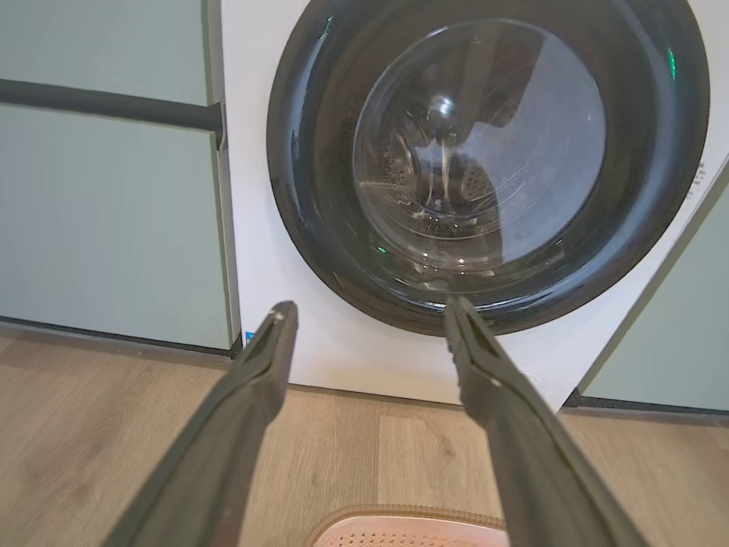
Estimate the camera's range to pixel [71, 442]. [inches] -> Somewhere near 24 inches.
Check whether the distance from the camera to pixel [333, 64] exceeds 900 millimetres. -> No
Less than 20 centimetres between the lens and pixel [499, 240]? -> No
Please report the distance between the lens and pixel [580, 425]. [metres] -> About 0.74 metres from the camera.
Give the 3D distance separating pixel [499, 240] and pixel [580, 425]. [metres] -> Roughly 0.49 metres.
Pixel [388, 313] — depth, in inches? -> 21 inches or so.
